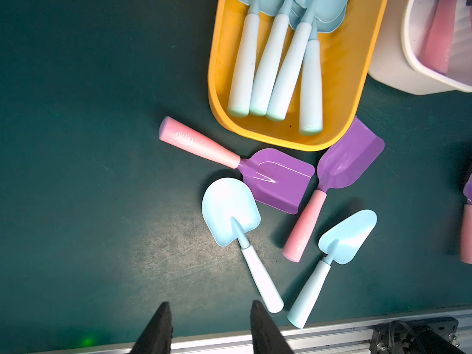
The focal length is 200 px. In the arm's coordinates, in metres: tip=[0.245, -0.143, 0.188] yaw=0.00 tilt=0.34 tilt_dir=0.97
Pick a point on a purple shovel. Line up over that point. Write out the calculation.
Purple shovel: pixel (347, 159)
Spot straight below the gripper: (186, 199)
Gap right in the picture ~ 0.236 m
Gap up in the picture ~ 0.048 m
Picture right, in the arm's axes = (cos(yaw), sin(yaw)) = (cos(0.00), sin(0.00)) = (1.000, 0.000)
Picture up, in the arm's axes = (-sin(yaw), cos(yaw)) = (0.000, 1.000)
Move = gap right * picture right + gap up * picture up = 0.236 * (1.000, 0.000) + 0.048 * (0.000, 1.000) = (0.236, 0.048) m
New position = tip + move = (0.245, -0.143) + (0.236, 0.048) = (0.481, -0.095) m
Distance to move = sqrt(0.236**2 + 0.048**2) = 0.241 m
Lined up already (within 0.02 m)? 0.241 >= 0.02, so no
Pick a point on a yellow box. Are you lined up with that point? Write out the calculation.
Yellow box: pixel (347, 46)
Spot straight below the gripper: (186, 199)
Gap right in the picture ~ 0.185 m
Gap up in the picture ~ 0.171 m
Picture right, in the arm's axes = (cos(yaw), sin(yaw)) = (cos(0.00), sin(0.00)) = (1.000, 0.000)
Picture up, in the arm's axes = (-sin(yaw), cos(yaw)) = (0.000, 1.000)
Move = gap right * picture right + gap up * picture up = 0.185 * (1.000, 0.000) + 0.171 * (0.000, 1.000) = (0.185, 0.171) m
New position = tip + move = (0.245, -0.143) + (0.185, 0.171) = (0.430, 0.028) m
Distance to move = sqrt(0.185**2 + 0.171**2) = 0.252 m
Lined up (within 0.02 m)? 0.252 >= 0.02, so no
